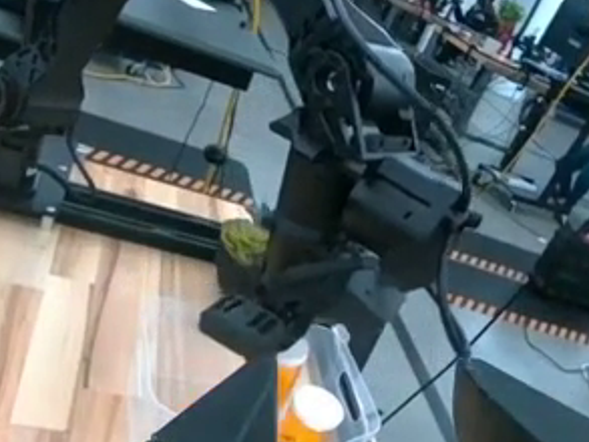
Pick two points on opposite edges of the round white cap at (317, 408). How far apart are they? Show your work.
True size ≈ 4.5 cm
Opposite edges: (298, 389), (336, 427)
Apparent size = sqrt((336 - 298)^2 + (427 - 389)^2) = 54 px
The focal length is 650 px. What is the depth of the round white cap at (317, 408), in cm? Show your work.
Depth = focal length * true size / apparent size = 650 * 4.5 / 54 = 54.2 cm
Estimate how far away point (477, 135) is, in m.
5.326
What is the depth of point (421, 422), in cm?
222.6
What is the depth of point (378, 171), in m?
0.425
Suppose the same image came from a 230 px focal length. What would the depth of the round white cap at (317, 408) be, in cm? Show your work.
Depth = focal length * true size / apparent size = 230 * 4.5 / 54 = 19.2 cm
